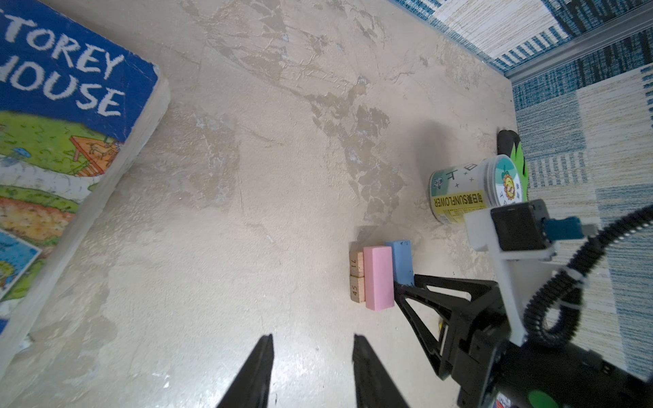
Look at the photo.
<question>How distant is the pink block near <377, 255> from the gripper fingertips, in centimetres? A rough figure will do. Leave out the unit.</question>
<answer>16</answer>
<question>Must the jaws be moved left so they line up with the yellow rectangular block near <357, 282>? Return a boolean.</question>
<answer>False</answer>
